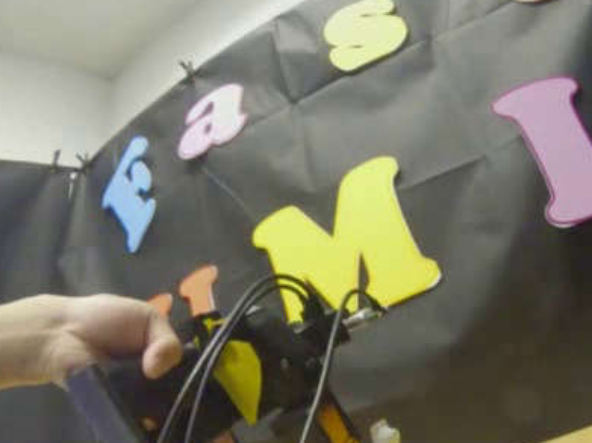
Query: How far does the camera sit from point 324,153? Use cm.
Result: about 105.4 cm
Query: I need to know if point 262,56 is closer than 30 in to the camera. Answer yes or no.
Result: no
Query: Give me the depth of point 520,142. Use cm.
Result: about 78.0 cm
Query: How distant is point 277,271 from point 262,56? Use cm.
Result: about 74.7 cm
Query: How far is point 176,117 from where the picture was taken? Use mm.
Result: about 1495 mm
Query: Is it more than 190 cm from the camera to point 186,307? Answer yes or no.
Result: no
